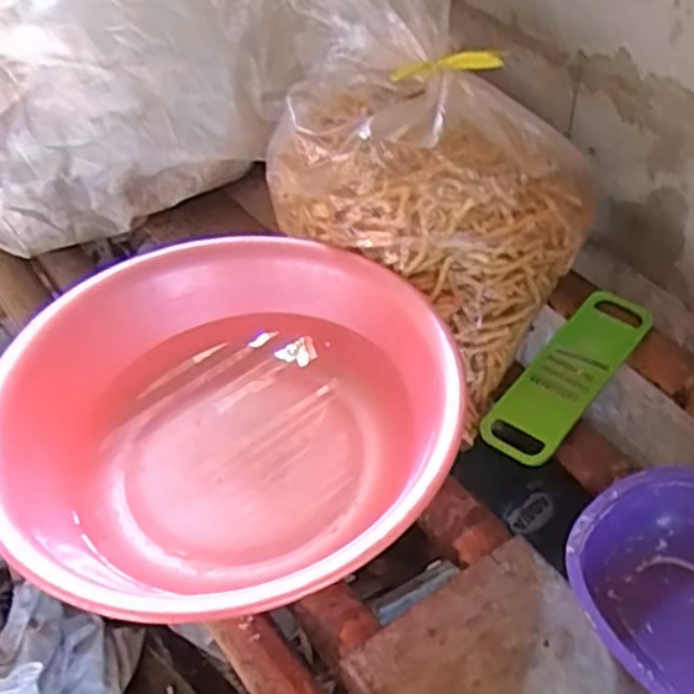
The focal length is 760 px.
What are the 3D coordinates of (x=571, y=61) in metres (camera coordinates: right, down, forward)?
(0.265, -0.318, 0.921)

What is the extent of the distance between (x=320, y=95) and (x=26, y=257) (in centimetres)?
40.2

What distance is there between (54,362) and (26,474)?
11.4 cm

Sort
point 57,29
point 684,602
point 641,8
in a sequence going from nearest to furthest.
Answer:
point 684,602
point 641,8
point 57,29

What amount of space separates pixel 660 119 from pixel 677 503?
1.411ft

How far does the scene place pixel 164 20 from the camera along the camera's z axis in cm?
93.6

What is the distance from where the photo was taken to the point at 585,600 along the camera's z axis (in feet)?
1.850

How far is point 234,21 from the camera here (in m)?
0.916

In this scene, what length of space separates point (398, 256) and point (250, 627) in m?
0.381

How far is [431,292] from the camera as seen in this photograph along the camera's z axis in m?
0.776

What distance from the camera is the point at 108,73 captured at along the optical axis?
3.054 ft

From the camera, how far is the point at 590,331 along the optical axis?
854mm

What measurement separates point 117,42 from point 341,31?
0.800ft

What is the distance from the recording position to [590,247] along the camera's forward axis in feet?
3.294

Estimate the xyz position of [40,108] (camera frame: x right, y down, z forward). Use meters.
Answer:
(-0.320, -0.243, 0.935)

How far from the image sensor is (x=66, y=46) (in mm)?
915

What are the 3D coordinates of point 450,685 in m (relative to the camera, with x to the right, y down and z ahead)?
(0.086, 0.281, 0.587)

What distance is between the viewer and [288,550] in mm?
667

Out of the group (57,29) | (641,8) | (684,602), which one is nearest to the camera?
(684,602)

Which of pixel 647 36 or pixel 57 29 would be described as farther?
pixel 57 29

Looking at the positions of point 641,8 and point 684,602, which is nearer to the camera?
point 684,602

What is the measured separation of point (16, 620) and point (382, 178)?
110.8cm

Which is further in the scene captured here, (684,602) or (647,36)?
(647,36)
